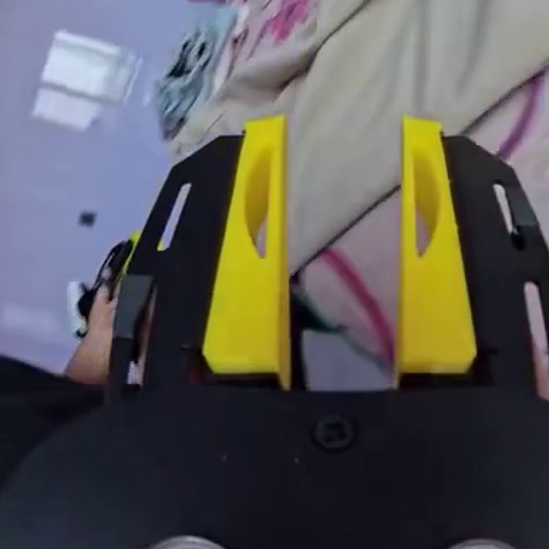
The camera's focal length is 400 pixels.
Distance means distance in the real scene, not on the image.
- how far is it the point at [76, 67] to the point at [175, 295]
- My estimate is 7.4 ft.
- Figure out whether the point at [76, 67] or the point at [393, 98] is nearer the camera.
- The point at [393, 98], by the look of it.
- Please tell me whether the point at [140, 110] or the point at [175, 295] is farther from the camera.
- The farther one is the point at [140, 110].
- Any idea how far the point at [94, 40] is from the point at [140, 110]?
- Around 1.5 ft.
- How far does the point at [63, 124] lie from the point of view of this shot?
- Depth: 6.2 ft.
